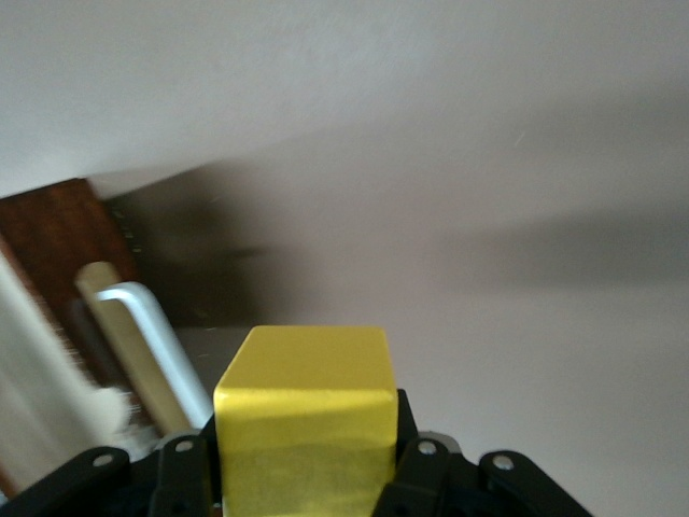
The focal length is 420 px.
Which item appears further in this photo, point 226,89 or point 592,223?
point 226,89

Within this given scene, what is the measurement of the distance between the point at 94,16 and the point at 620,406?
1.872 ft

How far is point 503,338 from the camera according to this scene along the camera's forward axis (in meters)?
0.364

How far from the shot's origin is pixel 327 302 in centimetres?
41.0

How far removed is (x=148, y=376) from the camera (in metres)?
0.312

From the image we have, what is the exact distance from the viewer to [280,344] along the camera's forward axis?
0.140 m

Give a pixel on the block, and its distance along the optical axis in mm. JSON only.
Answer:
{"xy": [304, 416], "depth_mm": 114}

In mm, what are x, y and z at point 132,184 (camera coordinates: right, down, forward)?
(-223, -79, 431)

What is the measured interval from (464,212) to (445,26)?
0.133 metres

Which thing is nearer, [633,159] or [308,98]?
[633,159]

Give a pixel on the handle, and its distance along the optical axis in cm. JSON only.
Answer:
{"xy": [156, 339], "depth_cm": 30.0}

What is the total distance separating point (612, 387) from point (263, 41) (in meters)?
0.402

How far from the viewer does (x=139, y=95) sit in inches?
15.06

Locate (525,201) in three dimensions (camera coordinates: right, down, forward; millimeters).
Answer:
(133, -43, 309)

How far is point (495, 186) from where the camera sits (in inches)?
12.26

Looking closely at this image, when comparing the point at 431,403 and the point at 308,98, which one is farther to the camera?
the point at 431,403

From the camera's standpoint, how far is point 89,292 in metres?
0.291

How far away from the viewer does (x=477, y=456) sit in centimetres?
43.2

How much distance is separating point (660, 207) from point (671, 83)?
79 mm
